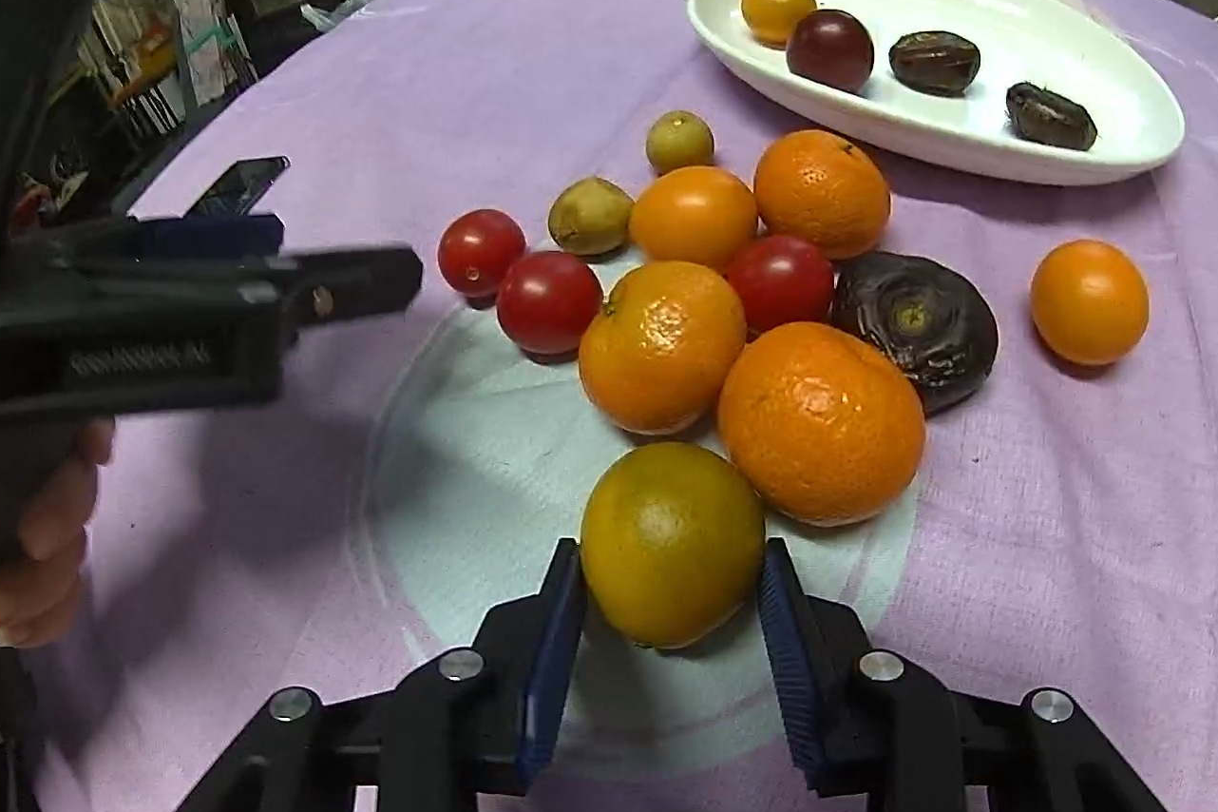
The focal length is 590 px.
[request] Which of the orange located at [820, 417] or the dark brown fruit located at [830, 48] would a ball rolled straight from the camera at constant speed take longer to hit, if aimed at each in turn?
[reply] the dark brown fruit
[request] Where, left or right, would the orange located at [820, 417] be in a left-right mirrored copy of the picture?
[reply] left
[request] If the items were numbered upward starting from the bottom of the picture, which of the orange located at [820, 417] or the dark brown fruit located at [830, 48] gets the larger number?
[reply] the dark brown fruit
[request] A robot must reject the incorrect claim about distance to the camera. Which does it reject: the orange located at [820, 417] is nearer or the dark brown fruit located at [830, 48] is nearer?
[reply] the dark brown fruit is nearer
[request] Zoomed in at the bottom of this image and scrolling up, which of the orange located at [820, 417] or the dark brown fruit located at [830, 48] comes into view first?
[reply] the orange
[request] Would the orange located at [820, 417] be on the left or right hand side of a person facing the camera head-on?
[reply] left
